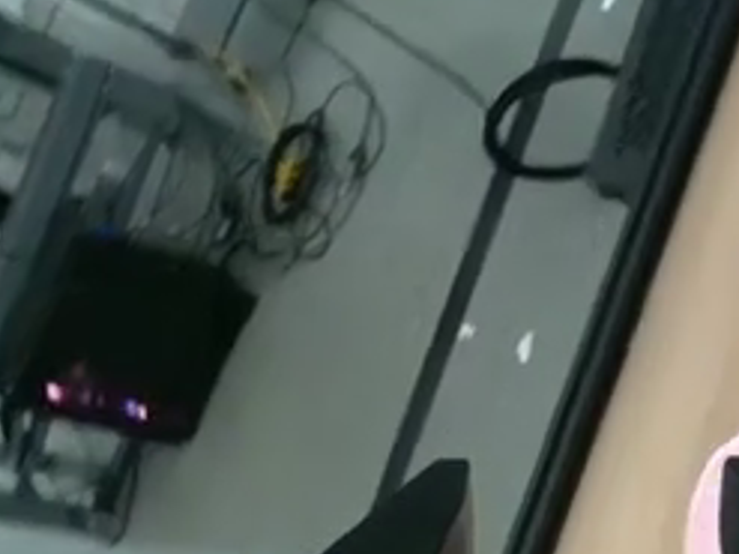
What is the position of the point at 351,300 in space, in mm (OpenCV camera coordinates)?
(-34, 58, 2304)

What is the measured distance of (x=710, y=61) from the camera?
539 millimetres

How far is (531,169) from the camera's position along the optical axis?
5.782 ft

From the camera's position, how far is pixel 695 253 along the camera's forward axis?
1.689 feet

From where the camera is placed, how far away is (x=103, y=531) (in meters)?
2.805

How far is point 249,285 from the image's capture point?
8.770 ft

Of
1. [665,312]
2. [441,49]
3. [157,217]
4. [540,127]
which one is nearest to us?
[665,312]

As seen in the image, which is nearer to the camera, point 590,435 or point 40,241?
point 590,435

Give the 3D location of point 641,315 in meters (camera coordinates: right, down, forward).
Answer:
(0.154, 0.022, 0.529)

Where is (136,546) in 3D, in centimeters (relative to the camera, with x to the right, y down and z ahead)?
(-63.1, 74.3, 273.4)

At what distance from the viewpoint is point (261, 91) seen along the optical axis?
2.949 m

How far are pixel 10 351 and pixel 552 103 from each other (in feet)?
4.687

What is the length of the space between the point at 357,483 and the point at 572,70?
1009 mm

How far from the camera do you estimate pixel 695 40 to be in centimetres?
54.9

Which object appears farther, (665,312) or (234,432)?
(234,432)

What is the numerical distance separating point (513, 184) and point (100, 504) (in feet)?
5.230

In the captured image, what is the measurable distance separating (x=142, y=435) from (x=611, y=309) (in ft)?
7.230

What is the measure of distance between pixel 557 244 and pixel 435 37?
75.9cm

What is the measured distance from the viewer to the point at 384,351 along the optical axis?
2.154m

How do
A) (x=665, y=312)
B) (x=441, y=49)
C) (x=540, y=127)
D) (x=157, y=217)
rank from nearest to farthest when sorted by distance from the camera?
1. (x=665, y=312)
2. (x=540, y=127)
3. (x=441, y=49)
4. (x=157, y=217)

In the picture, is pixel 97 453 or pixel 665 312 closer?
pixel 665 312

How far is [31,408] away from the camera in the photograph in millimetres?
2448

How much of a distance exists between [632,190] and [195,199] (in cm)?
239.1
